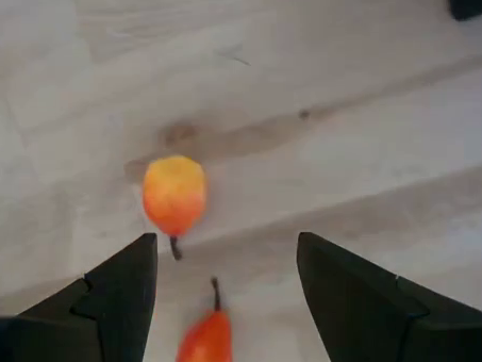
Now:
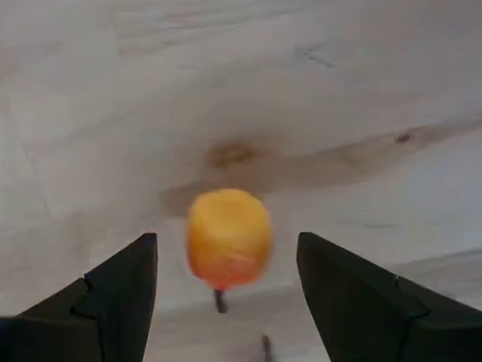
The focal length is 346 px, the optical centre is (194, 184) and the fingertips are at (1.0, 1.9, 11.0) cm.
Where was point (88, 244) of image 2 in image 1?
[71, 208]
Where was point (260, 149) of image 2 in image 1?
[198, 126]
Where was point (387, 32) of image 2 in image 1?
[287, 37]
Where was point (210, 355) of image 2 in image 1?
[170, 296]
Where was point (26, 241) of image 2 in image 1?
[22, 208]
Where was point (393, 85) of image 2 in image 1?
[293, 75]
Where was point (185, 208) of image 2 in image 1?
[143, 174]
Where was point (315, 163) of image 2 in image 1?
[241, 135]
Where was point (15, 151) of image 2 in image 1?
[11, 135]
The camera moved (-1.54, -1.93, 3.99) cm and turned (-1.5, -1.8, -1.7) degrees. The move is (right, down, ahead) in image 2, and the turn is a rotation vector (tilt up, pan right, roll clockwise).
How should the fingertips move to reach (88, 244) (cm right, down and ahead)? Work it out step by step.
Match in image 1: (71, 208)
Lens distortion: small
Corrected for the turn = (71, 208) rotated by (1.5, 1.8, 1.7) degrees = (83, 195)
Parallax in y = 195 - 244 = -49 px
Pixels from centre = 195 - 184 = 11 px
Depth = (focal length × move down - pixels from centre × move ahead) / parallax = (346 × (-1.93) - 11 × 3.99) / (-49) = (-667.78 - 43.89) / (-49) = -711.67 / (-49) = 14.5 cm
Right of the camera = (x - centre x) × depth / focal length = (88 - 194) × 14.5 / 346 = -4.4 cm
Down from the camera = (y - centre y) × depth / focal length = (244 - 184) × 14.5 / 346 = 2.5 cm
From the fingertips = (right, down, depth) - fingertips = (-4.4, 2.5, 14.5) - (1.0, 1.9, 11.0) = (-5.4, 0.6, 3.5) cm
Would the fingertips close on that exact spot? no
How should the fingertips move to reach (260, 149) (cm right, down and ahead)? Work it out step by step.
Match in image 1: (198, 126)
Lens distortion: small
Corrected for the turn = (198, 126) rotated by (1.5, 1.8, 1.7) degrees = (211, 117)
Parallax in x = 211 - 260 = -49 px
Pixels from centre = 211 - 194 = 17 px
Depth = (focal length × move right - pixels from centre × move ahead) / parallax = (346 × (-1.54) - 17 × 3.99) / (-49) = (-532.84 - 67.83) / (-49) = -600.67 / (-49) = 12.3 cm
Right of the camera = (x - centre x) × depth / focal length = (260 - 194) × 12.3 / 346 = 2.3 cm
Down from the camera = (y - centre y) × depth / focal length = (149 - 184) × 12.3 / 346 = -1.2 cm
From the fingertips = (right, down, depth) - fingertips = (2.3, -1.2, 12.3) - (1.0, 1.9, 11.0) = (1.3, -3.1, 1.3) cm
Would the fingertips close on that exact spot? no
